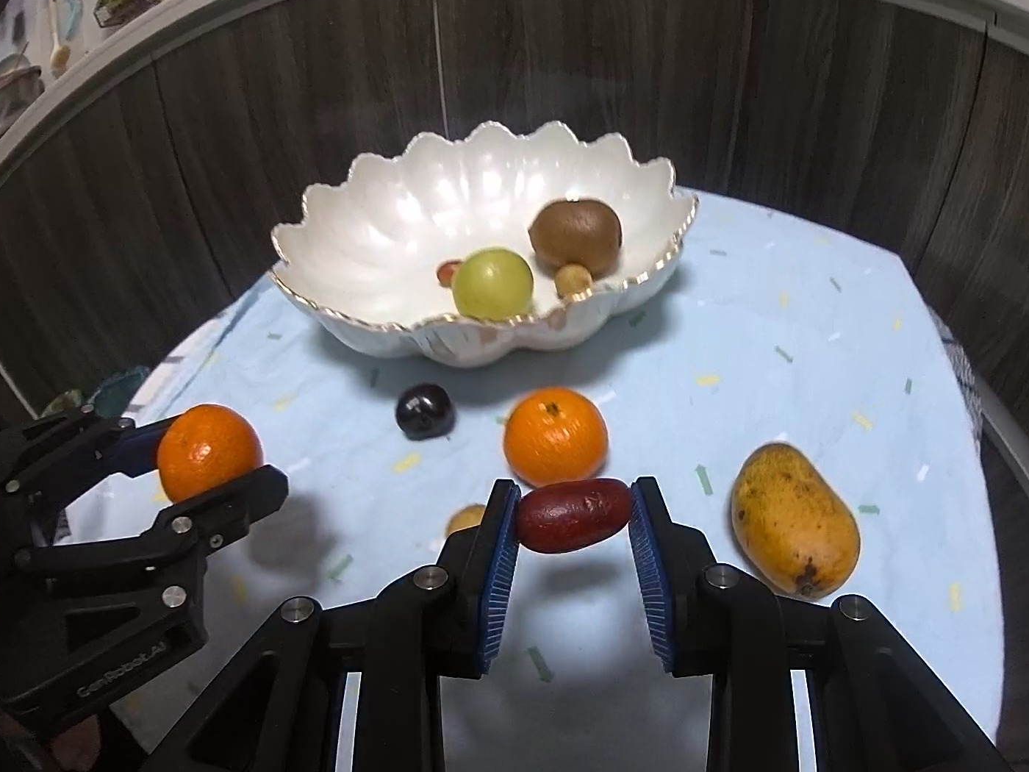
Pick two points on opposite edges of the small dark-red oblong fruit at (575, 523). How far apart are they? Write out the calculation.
True size ≈ 1.8 cm
Opposite edges: (569, 482), (579, 549)
Size in pixels = √((579 − 569)² + (549 − 482)²) = 68 px
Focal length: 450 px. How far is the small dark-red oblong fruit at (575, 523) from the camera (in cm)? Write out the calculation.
Distance = focal length × true size ÷ size in pixels = 450 × 1.8 ÷ 68 = 11.9 cm
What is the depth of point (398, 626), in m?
0.061
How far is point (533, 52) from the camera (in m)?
0.471
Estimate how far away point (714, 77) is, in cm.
54.5
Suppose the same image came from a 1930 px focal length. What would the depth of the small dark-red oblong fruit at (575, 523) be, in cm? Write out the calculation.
Distance = focal length × true size ÷ size in pixels = 1930 × 1.8 ÷ 68 = 51.1 cm
